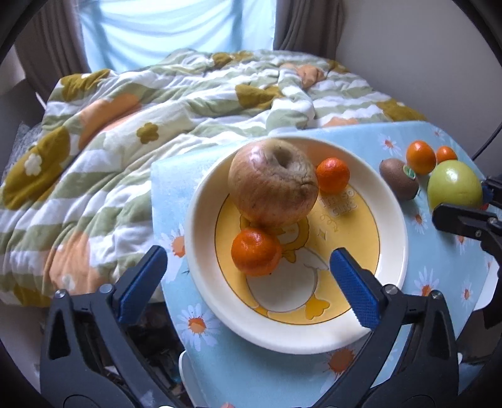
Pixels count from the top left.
For a two-finger grasp, how wide is the wrinkled yellowish apple? (in m) Round it. Digits only.
Answer: 0.06
narrower than 0.016 metres, the little mandarin near column 257, row 251?
Answer: nope
how far between the wrinkled yellowish apple near column 272, row 180 and the kiwi near column 400, row 177
(in m) Round it. Digits only.
Answer: 0.18
